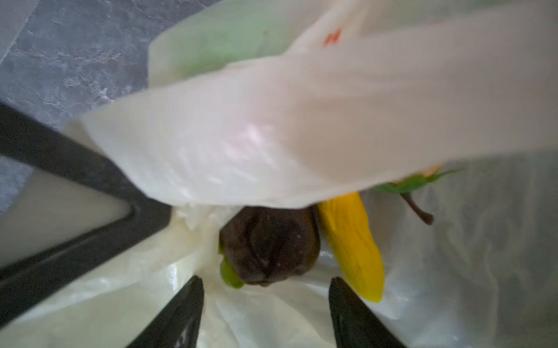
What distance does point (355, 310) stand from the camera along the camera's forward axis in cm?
7.1

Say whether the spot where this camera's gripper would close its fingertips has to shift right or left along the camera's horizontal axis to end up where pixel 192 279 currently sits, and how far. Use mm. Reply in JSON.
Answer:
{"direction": "left", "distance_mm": 33}

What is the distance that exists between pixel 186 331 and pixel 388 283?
0.401 ft

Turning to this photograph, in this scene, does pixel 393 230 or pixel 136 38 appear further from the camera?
pixel 136 38

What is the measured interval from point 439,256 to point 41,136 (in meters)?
0.19

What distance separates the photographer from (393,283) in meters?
0.13

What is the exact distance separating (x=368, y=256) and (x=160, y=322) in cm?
9.7

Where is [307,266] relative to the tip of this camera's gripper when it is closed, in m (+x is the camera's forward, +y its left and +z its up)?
(0.009, -0.023, 0.005)

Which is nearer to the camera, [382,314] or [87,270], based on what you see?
[87,270]

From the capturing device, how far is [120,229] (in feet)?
0.22

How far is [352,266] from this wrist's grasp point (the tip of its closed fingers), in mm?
48

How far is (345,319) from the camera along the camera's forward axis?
0.08 metres

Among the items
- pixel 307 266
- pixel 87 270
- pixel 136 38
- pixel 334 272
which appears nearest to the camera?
pixel 87 270

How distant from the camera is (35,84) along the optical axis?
19.3 centimetres

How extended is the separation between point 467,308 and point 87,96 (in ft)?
1.08

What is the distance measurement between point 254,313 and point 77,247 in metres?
0.11

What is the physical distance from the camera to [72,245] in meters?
0.06

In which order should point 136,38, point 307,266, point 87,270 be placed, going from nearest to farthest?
point 87,270, point 307,266, point 136,38

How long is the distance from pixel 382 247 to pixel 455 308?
0.05m

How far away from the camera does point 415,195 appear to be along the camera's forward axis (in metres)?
0.13

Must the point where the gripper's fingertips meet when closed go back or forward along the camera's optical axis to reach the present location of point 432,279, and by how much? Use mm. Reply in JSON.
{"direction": "forward", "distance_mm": 29}

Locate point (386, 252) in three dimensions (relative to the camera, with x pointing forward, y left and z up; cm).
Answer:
(12.8, -7.9, -4.9)

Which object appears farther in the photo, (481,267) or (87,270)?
(481,267)

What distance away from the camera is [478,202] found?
0.12 m

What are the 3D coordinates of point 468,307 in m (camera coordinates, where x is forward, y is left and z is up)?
(0.120, -0.124, -0.077)

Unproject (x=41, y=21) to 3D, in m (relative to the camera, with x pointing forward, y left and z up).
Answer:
(0.196, 0.225, 0.144)

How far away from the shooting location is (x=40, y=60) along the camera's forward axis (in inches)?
7.60
